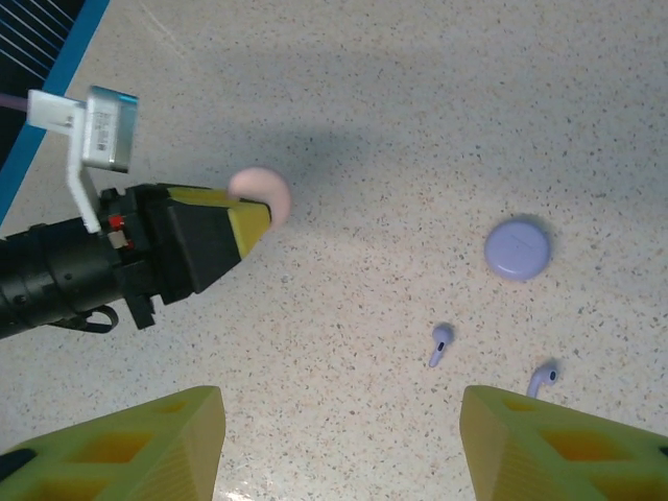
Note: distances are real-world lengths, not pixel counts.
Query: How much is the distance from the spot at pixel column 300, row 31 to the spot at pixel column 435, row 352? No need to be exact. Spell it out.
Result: Four hundred millimetres
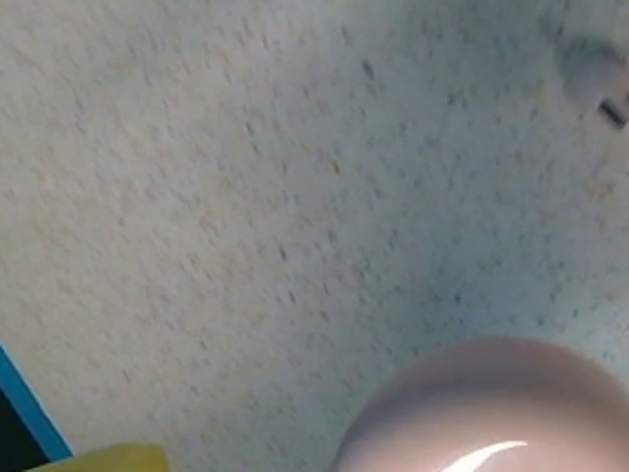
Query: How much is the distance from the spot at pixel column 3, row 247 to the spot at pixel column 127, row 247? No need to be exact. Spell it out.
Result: One hundred twenty-three millimetres
